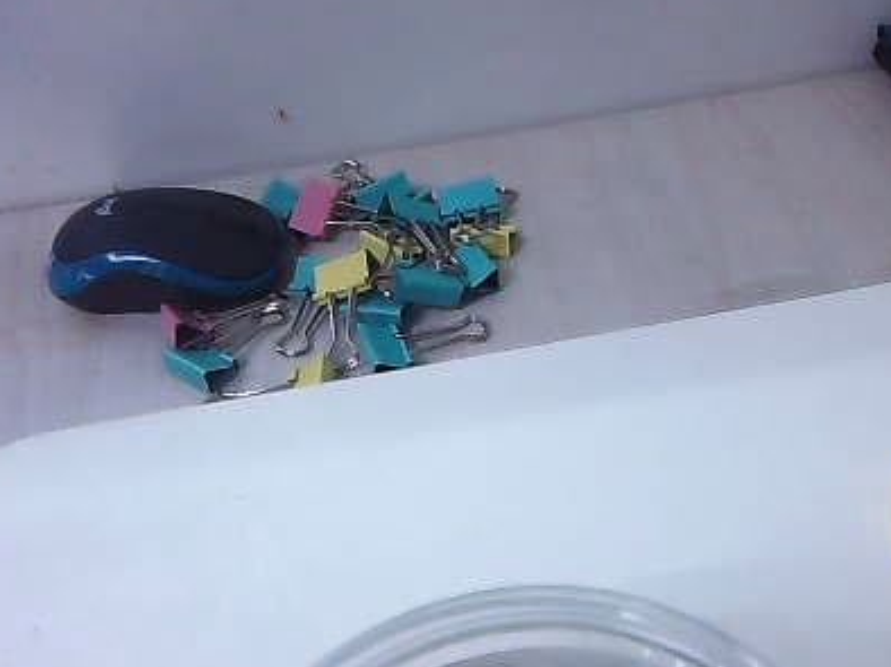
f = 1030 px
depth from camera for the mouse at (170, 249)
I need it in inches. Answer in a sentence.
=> From the lens, the mouse at (170, 249) is about 16.2 in away.
